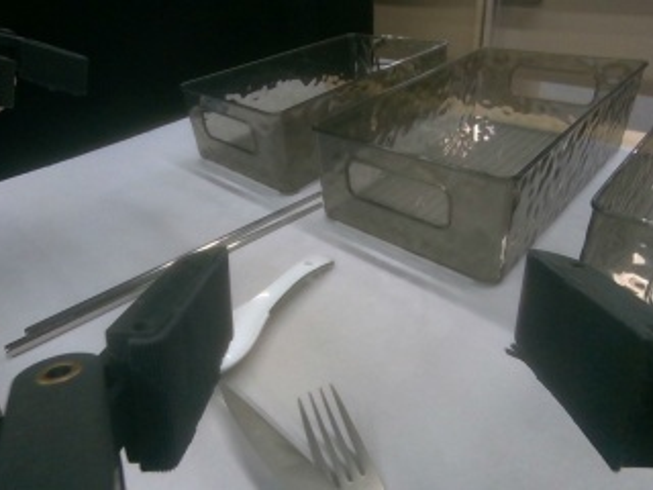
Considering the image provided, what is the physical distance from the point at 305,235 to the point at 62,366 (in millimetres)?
277

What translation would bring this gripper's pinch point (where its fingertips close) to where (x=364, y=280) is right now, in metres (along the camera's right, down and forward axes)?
(0.014, 0.017, 0.183)

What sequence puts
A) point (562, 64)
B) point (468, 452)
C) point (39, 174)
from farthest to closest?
point (39, 174)
point (562, 64)
point (468, 452)

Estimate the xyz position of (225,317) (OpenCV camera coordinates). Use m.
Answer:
(-0.023, 0.016, 0.101)

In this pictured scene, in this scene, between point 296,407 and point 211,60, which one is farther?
point 211,60

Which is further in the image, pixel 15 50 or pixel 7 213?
pixel 7 213

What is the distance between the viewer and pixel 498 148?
1.416ft

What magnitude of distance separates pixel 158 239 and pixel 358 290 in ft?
0.58

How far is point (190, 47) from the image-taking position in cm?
109.7

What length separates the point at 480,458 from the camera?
191mm

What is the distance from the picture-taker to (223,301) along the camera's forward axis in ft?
0.32

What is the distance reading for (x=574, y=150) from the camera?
0.969 feet

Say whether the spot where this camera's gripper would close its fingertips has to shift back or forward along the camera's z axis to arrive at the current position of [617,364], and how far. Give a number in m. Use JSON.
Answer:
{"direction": "back", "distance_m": 0.048}

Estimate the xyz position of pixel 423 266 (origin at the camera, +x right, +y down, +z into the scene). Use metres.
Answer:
(0.066, 0.015, 0.301)

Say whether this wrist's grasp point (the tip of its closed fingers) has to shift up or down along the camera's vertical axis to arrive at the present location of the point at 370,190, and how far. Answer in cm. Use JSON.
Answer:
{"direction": "up", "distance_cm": 4.4}

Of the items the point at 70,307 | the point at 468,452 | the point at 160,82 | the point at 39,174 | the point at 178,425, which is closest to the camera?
the point at 178,425

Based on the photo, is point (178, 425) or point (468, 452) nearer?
point (178, 425)

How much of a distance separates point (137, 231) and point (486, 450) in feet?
1.01

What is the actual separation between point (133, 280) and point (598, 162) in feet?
1.24

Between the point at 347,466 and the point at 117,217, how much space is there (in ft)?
1.00

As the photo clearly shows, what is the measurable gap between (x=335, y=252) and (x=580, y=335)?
25.4 cm

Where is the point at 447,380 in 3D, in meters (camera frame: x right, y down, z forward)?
(0.062, 0.069, 0.225)

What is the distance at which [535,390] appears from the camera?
0.21m

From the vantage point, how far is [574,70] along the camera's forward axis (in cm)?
41.3

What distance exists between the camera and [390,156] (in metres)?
0.28

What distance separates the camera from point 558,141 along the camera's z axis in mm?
264

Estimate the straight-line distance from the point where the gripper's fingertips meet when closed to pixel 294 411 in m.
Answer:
0.14
